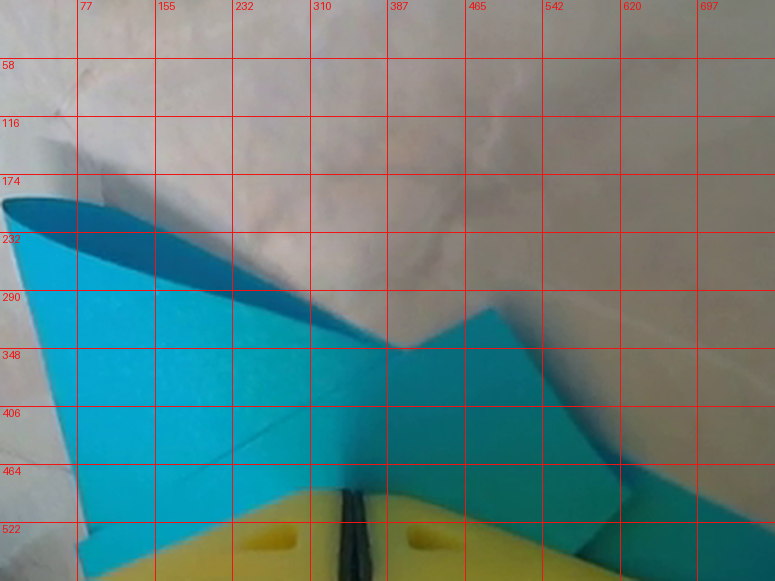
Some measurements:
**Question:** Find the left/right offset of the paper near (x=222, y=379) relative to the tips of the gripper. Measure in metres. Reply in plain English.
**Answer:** The left/right gap between the gripper fingers and the paper near (x=222, y=379) measures 0.015 m to the left.

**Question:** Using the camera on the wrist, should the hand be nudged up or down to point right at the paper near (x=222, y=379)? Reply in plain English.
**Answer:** In the wrist camera image, pointing straight at the paper near (x=222, y=379) requires the gripper to move up.

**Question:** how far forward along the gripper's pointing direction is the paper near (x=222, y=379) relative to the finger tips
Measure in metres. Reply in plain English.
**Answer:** Along where the gripper points, the separation between its tips and the paper near (x=222, y=379) is 0.011 m.

